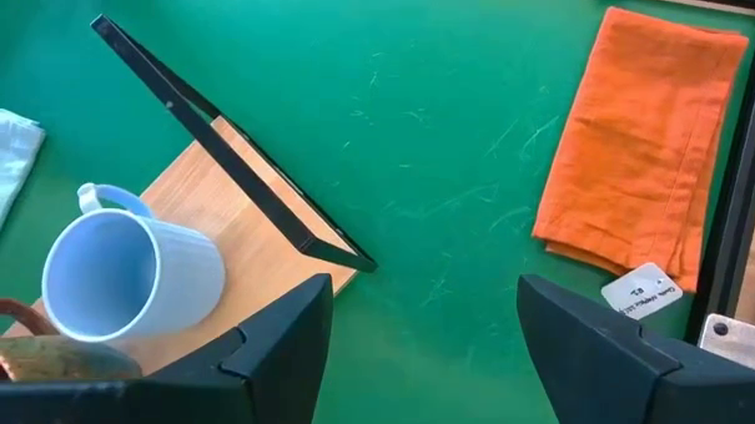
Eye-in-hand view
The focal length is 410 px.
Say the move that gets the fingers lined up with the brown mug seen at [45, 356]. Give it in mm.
left: 242 mm, down: 117 mm

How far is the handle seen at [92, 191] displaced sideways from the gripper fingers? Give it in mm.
left: 238 mm

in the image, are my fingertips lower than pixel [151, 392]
no

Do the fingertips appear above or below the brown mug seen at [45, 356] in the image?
above

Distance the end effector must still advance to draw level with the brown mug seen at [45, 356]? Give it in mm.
119 mm

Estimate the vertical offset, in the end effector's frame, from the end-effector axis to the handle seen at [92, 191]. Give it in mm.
down: 25 mm

